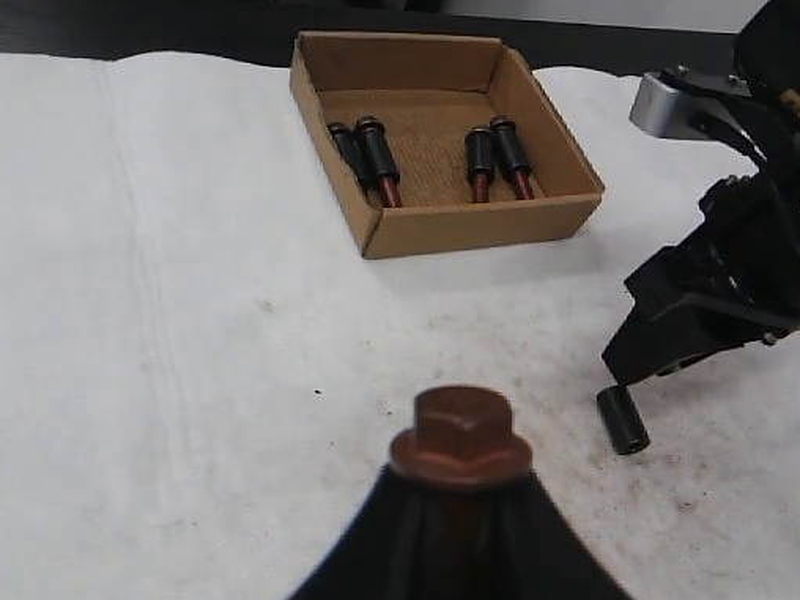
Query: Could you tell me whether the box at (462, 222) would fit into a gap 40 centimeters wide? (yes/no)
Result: yes
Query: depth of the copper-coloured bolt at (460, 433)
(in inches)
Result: 4.1 inches
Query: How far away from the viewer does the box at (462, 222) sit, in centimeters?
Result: 44.3 centimeters
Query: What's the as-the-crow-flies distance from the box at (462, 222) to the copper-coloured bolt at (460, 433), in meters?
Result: 0.346 meters
